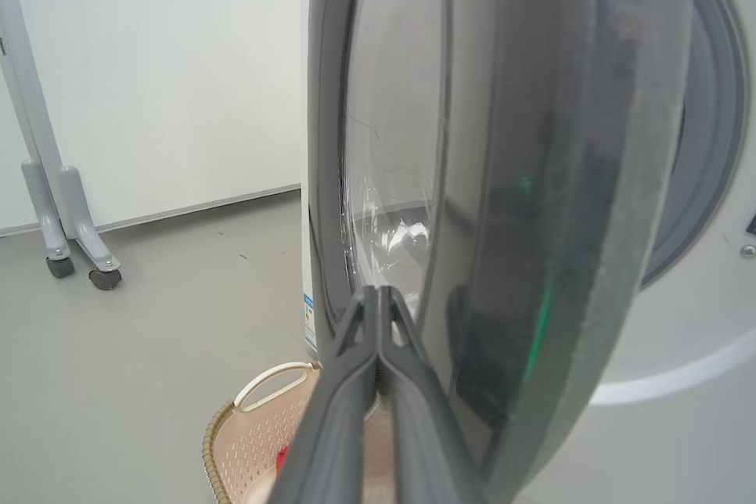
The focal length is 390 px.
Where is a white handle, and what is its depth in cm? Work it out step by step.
Position in the image: (294, 365)
Endpoints: (234, 404), (308, 363)
Apparent span = √((308 - 234)² + (404 - 363)²) = 85 px
Actual span ≈ 10.2 cm
Distance from the camera = focal length · actual span / apparent span = 390 · 10.2 / 85 = 46.8 cm
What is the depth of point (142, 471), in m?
0.502
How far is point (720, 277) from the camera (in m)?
0.221
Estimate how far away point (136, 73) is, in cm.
92.1
